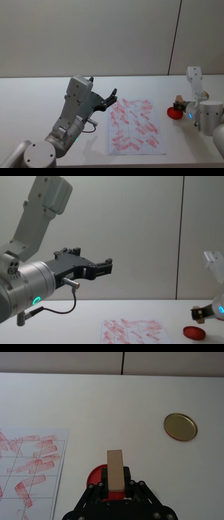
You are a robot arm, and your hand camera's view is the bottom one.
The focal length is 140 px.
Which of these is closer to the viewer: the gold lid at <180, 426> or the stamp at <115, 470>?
The stamp.
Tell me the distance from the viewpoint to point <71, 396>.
~30.5 cm.
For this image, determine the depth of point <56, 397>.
~30.3 cm.
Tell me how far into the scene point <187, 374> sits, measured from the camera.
~37.0 cm.
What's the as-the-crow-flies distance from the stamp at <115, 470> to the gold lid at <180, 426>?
~19.1 cm.
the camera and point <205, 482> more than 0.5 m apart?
No.
